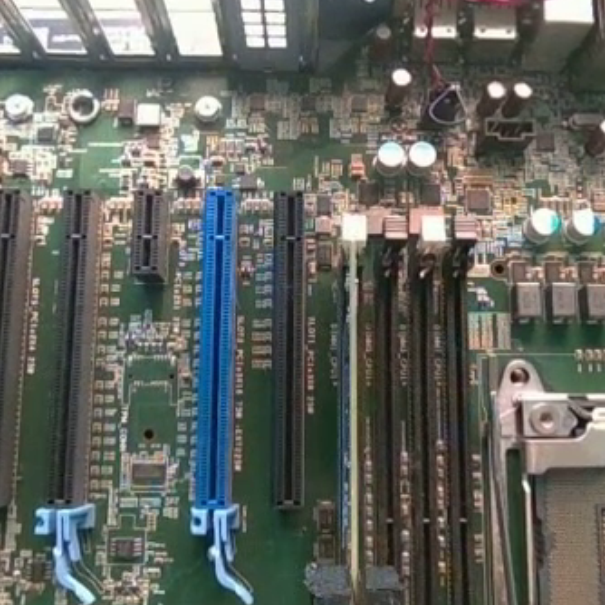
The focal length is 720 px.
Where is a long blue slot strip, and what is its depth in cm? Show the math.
Position in the image: (216, 518)
Endpoints: (205, 194), (222, 585)
Size in the image = √((222 − 205)² + (585 − 194)²) = 391 px
Actual size ≈ 10.8 cm
Depth = focal length × actual size ÷ size in the image = 720 × 10.8 ÷ 391 = 19.9 cm
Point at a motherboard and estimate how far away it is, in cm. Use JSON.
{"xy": [220, 343], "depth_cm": 20.5}
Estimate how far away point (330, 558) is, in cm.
20.0
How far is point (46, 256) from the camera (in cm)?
21.4
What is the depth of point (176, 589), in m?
0.198
